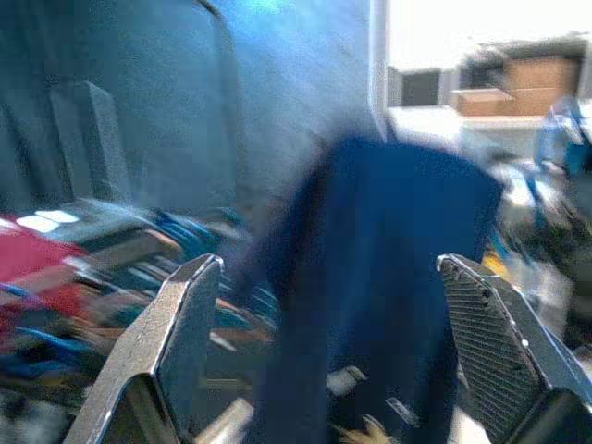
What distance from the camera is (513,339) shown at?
2.95 inches

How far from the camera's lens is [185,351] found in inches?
3.14

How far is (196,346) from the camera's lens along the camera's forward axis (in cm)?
8.6

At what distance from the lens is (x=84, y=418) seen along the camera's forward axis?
0.07 meters

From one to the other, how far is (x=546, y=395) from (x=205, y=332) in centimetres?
7.1

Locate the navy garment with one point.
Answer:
(388, 278)

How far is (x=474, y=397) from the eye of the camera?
0.09 metres

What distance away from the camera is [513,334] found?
0.07 m

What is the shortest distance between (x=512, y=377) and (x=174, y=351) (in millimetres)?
66

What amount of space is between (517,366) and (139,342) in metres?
0.07

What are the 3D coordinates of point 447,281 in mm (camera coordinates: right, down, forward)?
(42, 17, 111)

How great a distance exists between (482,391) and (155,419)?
0.07m

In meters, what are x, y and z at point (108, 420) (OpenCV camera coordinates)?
(-0.031, 0.032, 0.061)

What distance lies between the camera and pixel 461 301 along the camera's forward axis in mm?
100

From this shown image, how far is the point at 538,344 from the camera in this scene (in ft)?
0.24
